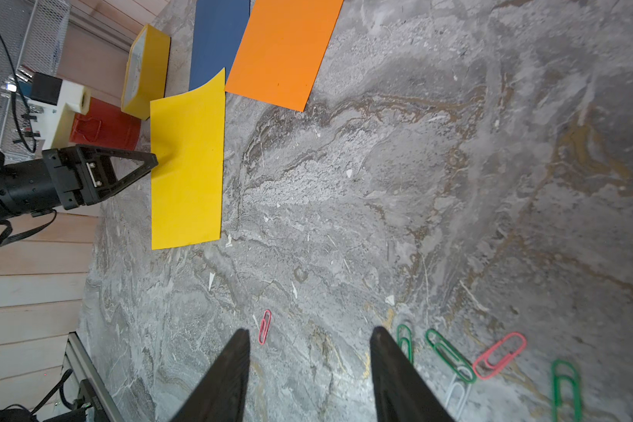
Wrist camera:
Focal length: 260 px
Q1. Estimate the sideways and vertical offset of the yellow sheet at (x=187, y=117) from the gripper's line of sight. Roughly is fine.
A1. 7in left, then 1in up

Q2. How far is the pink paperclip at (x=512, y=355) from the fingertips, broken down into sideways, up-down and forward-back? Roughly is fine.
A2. 4in right, then 1in down, then 1in forward

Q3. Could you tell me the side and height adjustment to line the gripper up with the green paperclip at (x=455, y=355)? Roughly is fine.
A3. 3in right, then 2in down

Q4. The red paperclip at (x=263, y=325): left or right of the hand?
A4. Left

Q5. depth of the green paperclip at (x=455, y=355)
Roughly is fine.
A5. Around 5in

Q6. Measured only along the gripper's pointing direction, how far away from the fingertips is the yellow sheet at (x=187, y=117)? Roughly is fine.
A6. Around 13in

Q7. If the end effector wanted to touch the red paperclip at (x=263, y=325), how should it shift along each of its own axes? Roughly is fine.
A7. 2in left, then 4in down, then 4in forward

